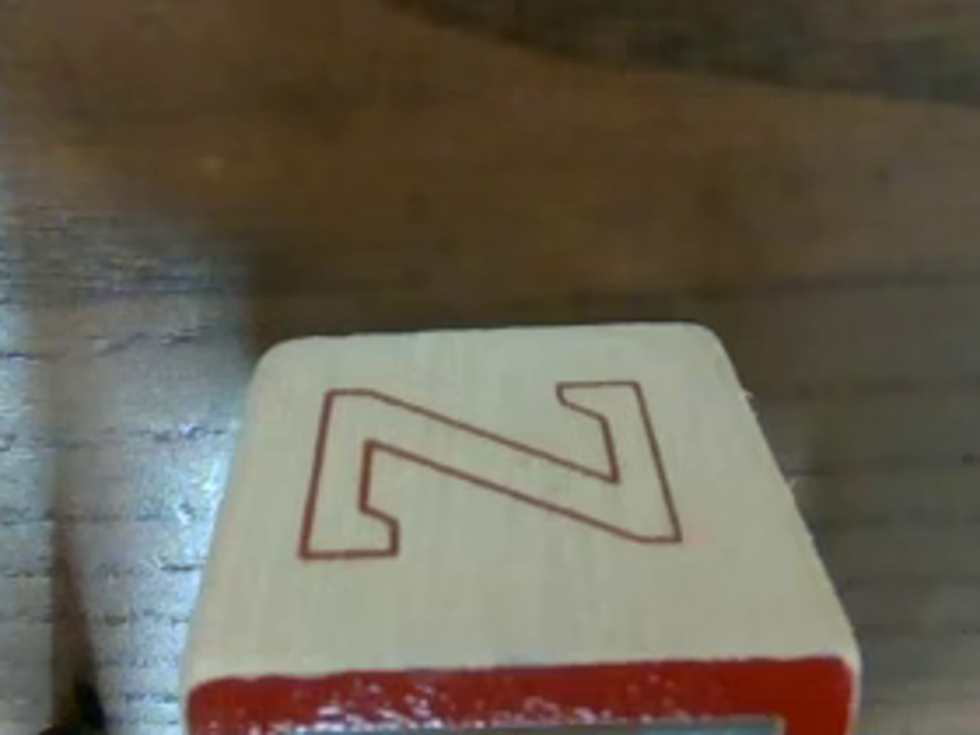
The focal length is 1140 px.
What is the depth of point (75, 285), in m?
0.072
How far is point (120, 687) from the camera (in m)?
0.090
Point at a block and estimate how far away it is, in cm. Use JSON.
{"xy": [523, 663], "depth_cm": 4.9}
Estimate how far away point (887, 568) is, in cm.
8.3
